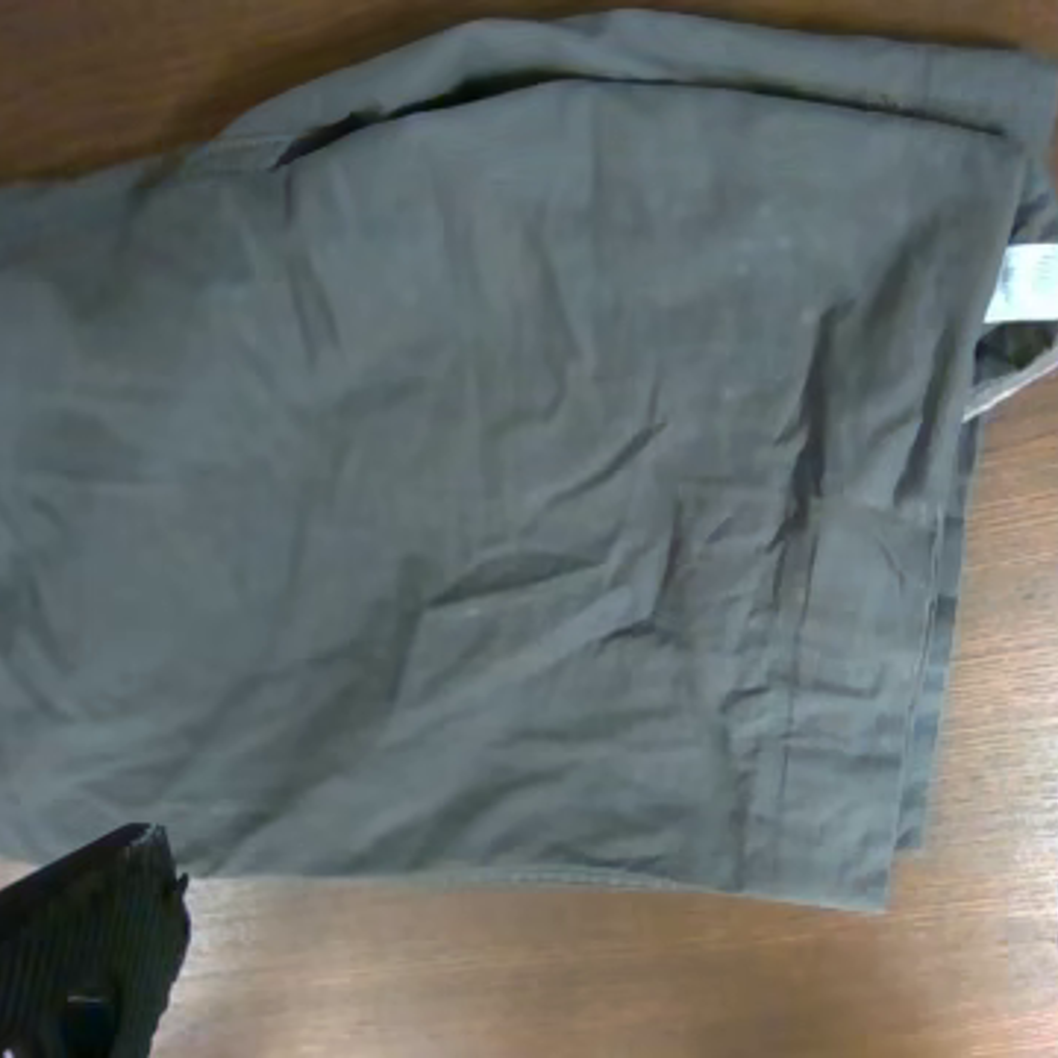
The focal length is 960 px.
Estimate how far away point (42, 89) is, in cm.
36.4
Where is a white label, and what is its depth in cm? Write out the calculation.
Position in the image: (1047, 283)
Opposite edges: (1046, 245), (1046, 318)
Span in pixels = 318 − 245 = 73 px
Physical span ≈ 2.4 cm
Depth = focal length × physical span / span in pixels = 960 × 2.4 / 73 = 31.6 cm
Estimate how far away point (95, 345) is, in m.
0.38
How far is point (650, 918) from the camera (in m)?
0.39
